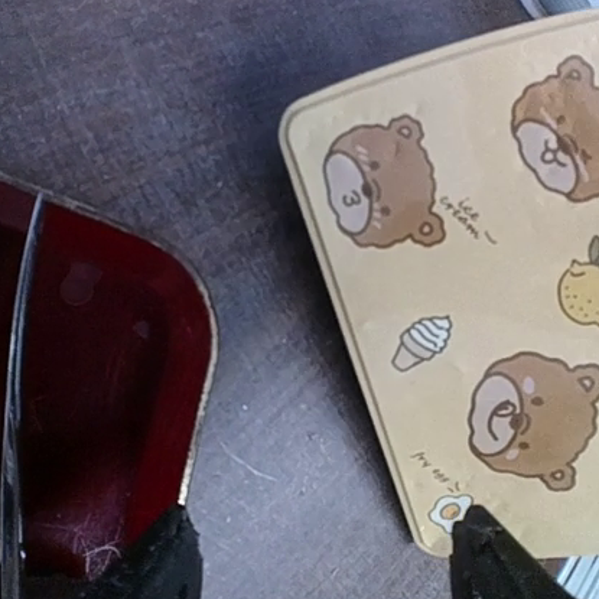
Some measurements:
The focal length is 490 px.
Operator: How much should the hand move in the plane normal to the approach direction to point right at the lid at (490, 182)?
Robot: 1.8 in to the right, 2.3 in up
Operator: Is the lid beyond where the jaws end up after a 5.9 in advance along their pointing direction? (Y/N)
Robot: N
